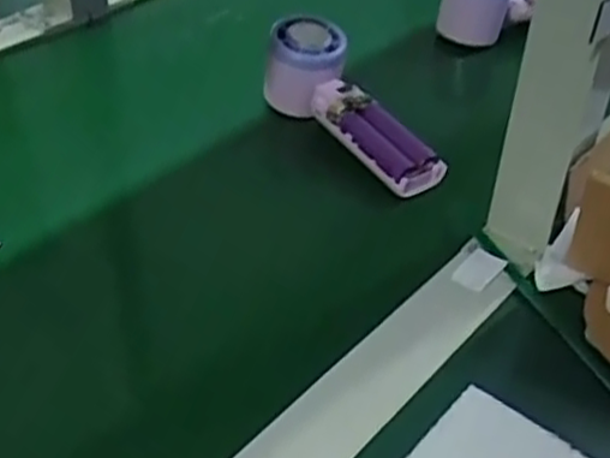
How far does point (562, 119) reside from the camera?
0.572 metres

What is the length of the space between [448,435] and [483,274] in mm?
120

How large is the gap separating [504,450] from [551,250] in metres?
0.148

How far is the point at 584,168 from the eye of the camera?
461 mm

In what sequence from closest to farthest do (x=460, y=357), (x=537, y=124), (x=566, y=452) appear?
(x=566, y=452)
(x=460, y=357)
(x=537, y=124)

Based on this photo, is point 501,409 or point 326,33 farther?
point 326,33

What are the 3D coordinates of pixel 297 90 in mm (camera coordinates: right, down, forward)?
(-5, -96, 587)

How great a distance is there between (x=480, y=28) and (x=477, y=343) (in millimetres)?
364

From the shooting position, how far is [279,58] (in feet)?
1.895

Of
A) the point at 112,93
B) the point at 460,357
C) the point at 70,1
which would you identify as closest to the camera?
the point at 460,357

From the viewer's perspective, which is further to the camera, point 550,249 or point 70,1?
point 70,1

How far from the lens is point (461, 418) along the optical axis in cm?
38.7

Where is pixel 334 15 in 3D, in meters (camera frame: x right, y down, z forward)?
(0.031, -0.222, 0.871)

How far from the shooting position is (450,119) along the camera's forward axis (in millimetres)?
837

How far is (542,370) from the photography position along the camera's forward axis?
1.376 ft

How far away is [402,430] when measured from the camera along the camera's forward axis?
392 millimetres

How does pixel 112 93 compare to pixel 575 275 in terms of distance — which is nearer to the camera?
pixel 575 275

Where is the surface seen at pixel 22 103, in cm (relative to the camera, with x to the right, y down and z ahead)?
(-24.4, -10.8, 73.1)

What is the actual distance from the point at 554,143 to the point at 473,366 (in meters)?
0.245

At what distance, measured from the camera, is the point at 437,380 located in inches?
16.51

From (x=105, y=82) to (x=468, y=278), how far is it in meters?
0.424

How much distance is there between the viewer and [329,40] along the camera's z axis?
1.923 feet

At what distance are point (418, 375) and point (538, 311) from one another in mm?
77
